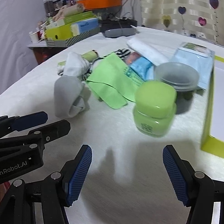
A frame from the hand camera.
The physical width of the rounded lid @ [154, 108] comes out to 5cm.
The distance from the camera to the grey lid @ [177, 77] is 19cm.
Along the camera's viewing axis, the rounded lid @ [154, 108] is 15cm out.
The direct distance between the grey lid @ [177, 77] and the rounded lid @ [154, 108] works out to 7cm.
